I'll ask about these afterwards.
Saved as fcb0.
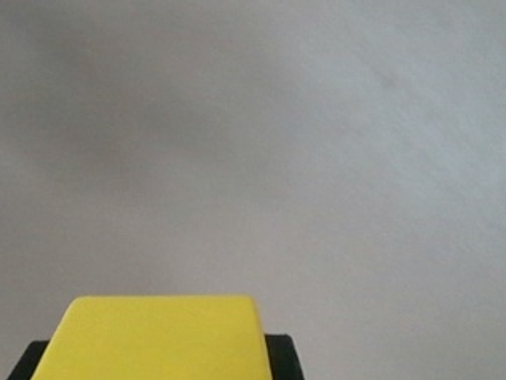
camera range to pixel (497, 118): 38.2 cm.
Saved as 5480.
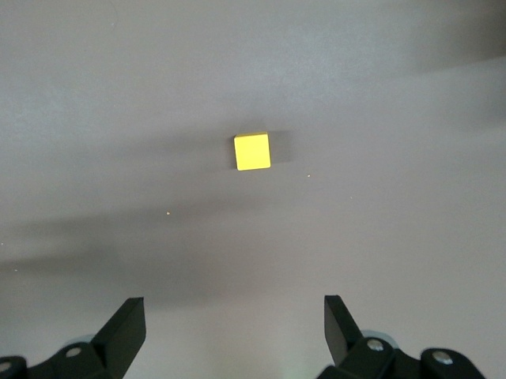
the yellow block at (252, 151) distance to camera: 44.6 cm.
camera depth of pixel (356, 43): 44.7 cm.
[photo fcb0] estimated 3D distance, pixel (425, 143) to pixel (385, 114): 3.0 cm.
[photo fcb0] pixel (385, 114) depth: 38.2 cm.
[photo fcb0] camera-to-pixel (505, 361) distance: 42.0 cm.
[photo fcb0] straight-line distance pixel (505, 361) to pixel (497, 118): 15.8 cm.
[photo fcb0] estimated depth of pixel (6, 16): 37.1 cm.
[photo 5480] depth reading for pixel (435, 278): 55.5 cm.
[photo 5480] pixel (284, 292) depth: 56.9 cm.
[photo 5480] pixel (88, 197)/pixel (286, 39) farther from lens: Pixel (88, 197).
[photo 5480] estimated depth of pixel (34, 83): 47.0 cm.
